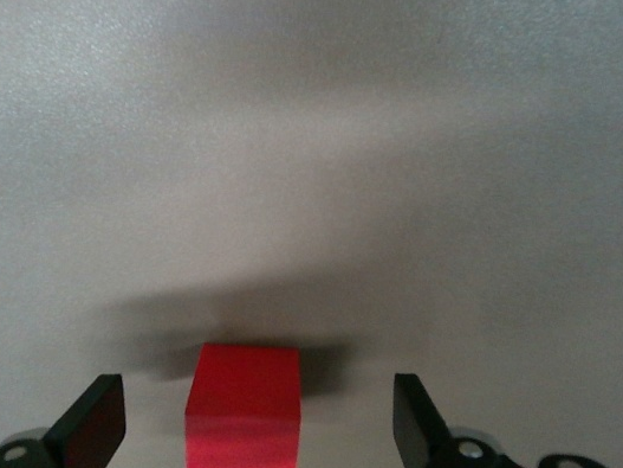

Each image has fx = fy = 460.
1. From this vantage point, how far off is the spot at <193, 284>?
14.8 cm
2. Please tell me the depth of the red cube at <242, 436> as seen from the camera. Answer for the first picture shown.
13.4 cm
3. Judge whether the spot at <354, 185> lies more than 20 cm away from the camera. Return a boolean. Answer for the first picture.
false
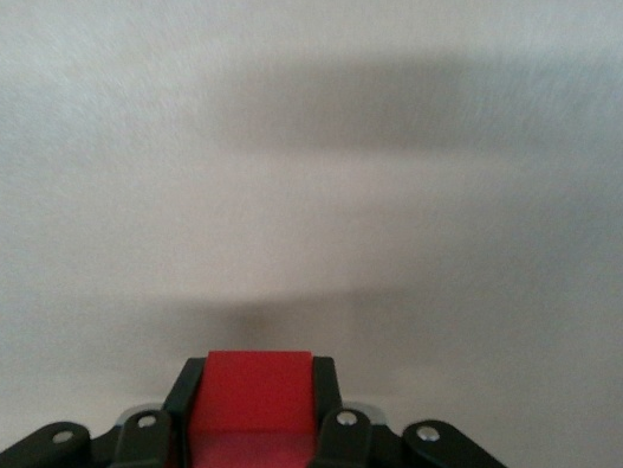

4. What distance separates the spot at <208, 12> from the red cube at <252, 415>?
12.7 cm
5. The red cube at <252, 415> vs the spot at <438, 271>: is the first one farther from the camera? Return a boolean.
false
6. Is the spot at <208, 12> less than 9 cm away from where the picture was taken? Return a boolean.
false
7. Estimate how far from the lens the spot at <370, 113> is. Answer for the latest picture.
15.8 cm
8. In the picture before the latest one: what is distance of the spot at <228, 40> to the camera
12.2 cm
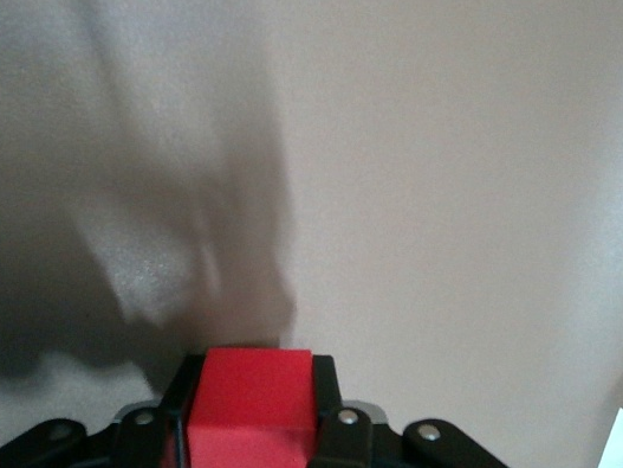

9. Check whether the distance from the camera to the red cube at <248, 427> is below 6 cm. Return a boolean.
false
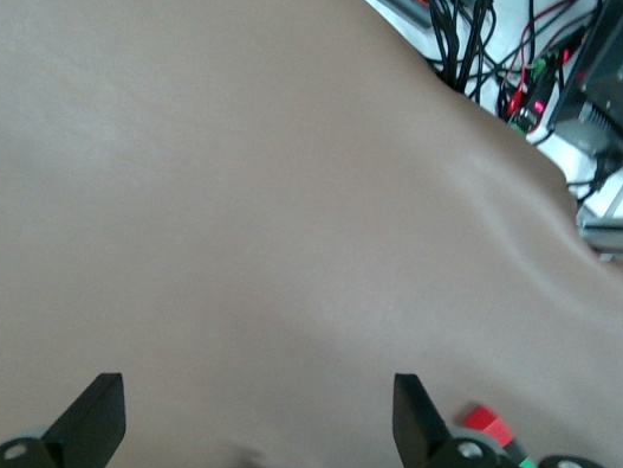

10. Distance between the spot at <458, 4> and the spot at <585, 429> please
56.2 cm
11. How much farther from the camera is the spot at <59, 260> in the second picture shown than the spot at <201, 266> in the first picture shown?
2.7 cm
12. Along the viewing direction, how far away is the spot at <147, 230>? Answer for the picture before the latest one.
12.5 cm
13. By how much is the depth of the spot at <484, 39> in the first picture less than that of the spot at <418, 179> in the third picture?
4.0 cm
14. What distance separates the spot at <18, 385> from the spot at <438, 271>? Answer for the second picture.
18.1 cm
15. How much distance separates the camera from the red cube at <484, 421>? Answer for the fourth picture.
55.4 cm
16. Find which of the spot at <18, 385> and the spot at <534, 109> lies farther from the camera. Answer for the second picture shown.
the spot at <18, 385>
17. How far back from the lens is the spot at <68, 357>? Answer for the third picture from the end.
18.6 cm
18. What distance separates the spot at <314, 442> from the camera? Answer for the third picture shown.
12.3 cm
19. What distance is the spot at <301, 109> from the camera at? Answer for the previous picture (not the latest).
13.1 cm
